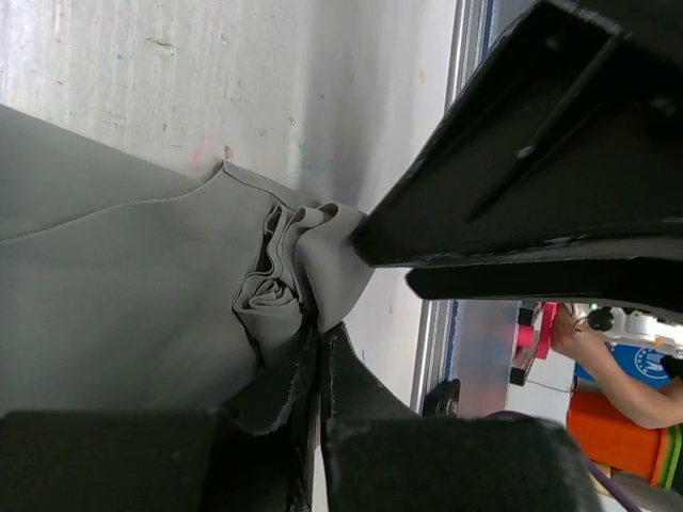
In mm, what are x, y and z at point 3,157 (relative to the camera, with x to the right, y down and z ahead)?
(-58, -17, 70)

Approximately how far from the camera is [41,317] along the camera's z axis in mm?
77

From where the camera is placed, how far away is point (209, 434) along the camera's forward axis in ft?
0.106

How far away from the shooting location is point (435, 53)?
24.7cm

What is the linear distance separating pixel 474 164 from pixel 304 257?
0.056 meters

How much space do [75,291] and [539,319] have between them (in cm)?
82.7

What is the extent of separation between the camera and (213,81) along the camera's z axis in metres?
0.107

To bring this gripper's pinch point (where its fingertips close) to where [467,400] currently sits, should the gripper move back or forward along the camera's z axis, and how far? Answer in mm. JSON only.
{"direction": "forward", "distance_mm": 289}

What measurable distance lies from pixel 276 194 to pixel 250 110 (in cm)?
2.6

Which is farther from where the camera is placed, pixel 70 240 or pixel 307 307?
pixel 307 307

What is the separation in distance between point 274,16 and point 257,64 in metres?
0.017

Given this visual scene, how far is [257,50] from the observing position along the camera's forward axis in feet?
0.389

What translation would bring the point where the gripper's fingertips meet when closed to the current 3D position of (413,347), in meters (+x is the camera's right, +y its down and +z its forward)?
(0.051, 0.034, 0.128)

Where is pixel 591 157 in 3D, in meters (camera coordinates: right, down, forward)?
(0.057, -0.024, 0.097)

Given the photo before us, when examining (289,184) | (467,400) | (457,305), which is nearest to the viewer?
(289,184)

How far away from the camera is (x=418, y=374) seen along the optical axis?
0.286m

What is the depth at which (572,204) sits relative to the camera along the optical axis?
9.6cm

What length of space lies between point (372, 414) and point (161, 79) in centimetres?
8.5

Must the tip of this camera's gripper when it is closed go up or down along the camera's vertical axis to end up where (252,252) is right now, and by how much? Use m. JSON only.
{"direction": "up", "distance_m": 0.027}

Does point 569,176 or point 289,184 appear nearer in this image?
point 569,176

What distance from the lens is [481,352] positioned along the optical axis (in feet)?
1.558

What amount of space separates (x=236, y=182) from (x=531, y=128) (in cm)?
8.0

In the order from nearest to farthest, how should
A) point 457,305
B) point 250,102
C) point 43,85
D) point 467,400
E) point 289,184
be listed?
1. point 43,85
2. point 250,102
3. point 289,184
4. point 457,305
5. point 467,400

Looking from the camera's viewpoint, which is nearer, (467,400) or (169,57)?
(169,57)

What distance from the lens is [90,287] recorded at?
0.276ft

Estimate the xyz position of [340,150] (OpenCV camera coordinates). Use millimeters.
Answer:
(-3, -43, 166)

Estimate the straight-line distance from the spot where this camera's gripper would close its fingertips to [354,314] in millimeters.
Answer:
48
